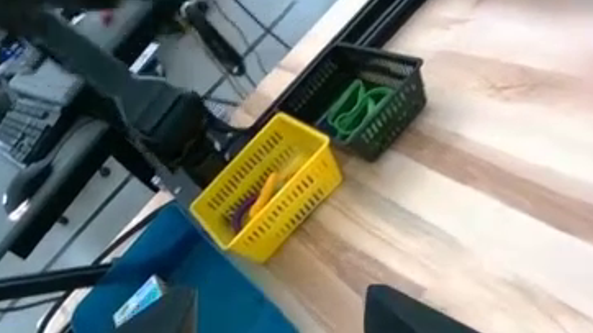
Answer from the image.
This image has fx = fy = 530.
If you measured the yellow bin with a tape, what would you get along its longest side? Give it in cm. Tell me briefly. 17.0 cm.
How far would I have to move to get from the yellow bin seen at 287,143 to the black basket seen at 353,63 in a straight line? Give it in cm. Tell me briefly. approx 12.4 cm
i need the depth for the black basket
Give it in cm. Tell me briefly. Maybe 63.2 cm.
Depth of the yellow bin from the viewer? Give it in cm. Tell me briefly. Close to 62.9 cm.
